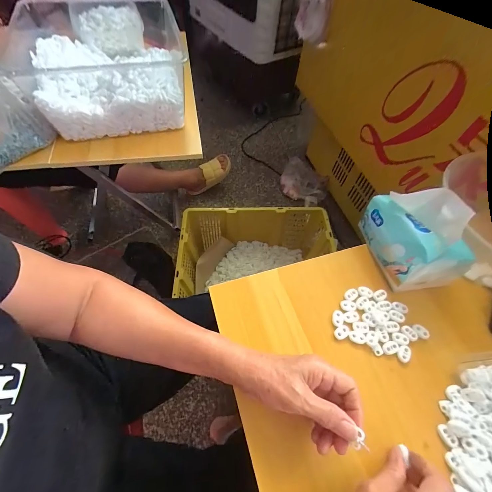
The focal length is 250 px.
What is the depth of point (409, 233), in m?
0.325
